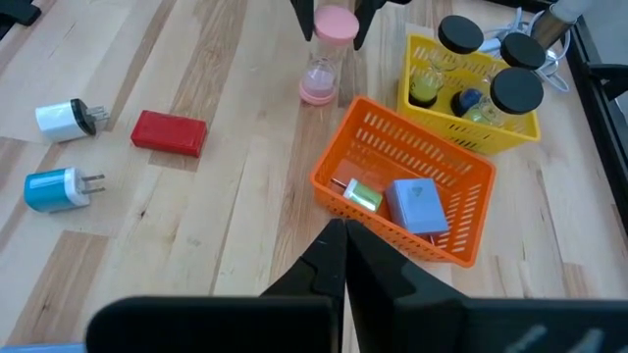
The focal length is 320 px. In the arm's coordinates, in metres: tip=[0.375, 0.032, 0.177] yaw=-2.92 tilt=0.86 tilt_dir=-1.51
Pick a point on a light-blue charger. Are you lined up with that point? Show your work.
Light-blue charger: at (415, 203)
Going straight down, the gripper lands at: (285, 301)
Error right in the picture ≈ 0.117 m
Error up in the picture ≈ 0.086 m
Picture right, in the arm's axes = (cos(yaw), sin(yaw)) = (cos(-2.92), sin(-2.92)) = (-0.976, -0.220)
Picture up, in the arm's axes = (-sin(yaw), cos(yaw)) = (0.220, -0.976)
Move = error right × picture right + error up × picture up = 0.117 × (-0.976, -0.220) + 0.086 × (0.220, -0.976) = (-0.095, -0.110) m
New position = tip + move = (0.375, 0.032) + (-0.095, -0.110) = (0.280, -0.078) m
Distance to move = √((-0.095)² + (-0.110)²) = 0.145 m
Lined up (within 0.02 m)? 0.145 ≥ 0.02, so no
